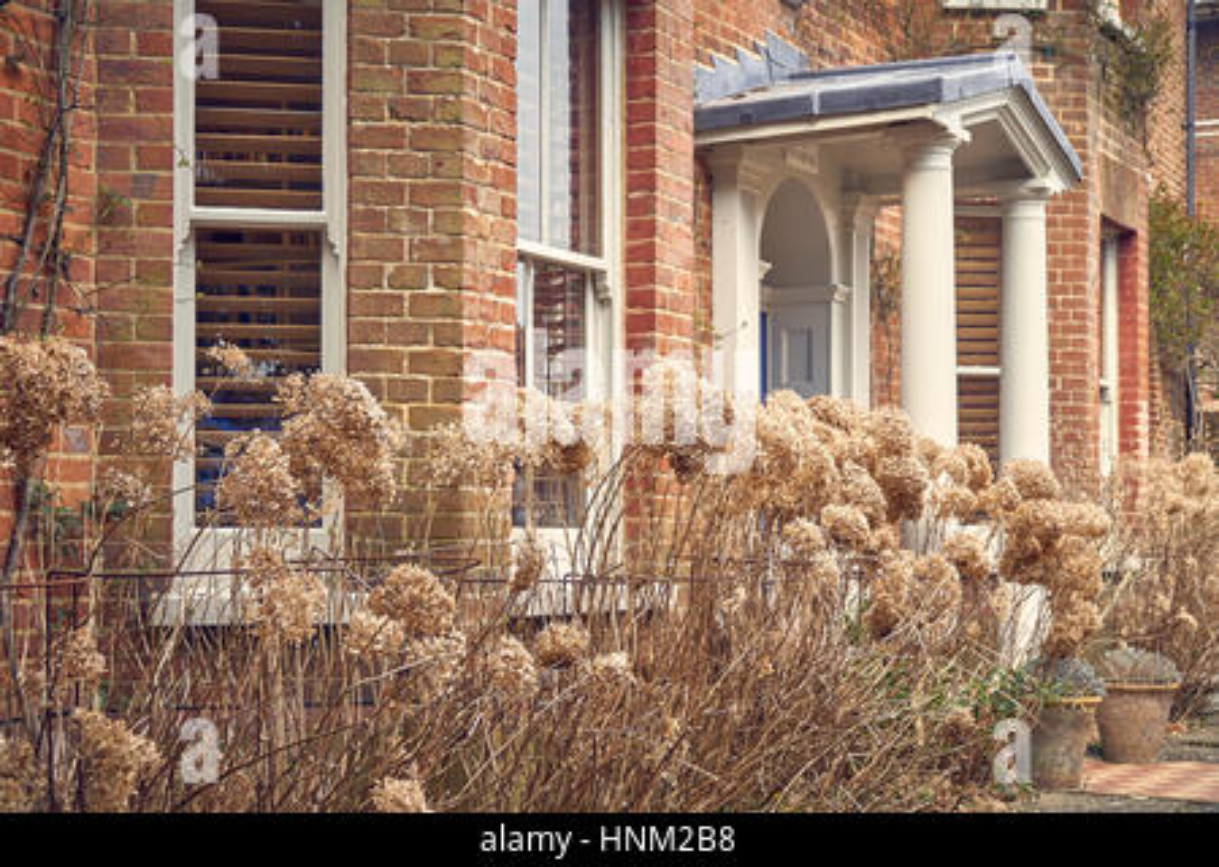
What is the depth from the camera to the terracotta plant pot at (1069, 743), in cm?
702.3
